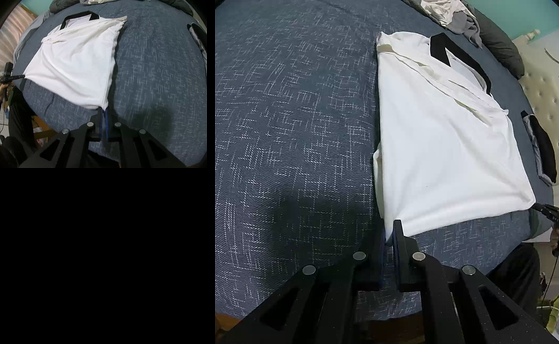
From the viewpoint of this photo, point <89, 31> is 22.9 centimeters away.
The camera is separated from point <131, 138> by 6.0 centimeters.
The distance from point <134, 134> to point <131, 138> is 0.8 centimeters.
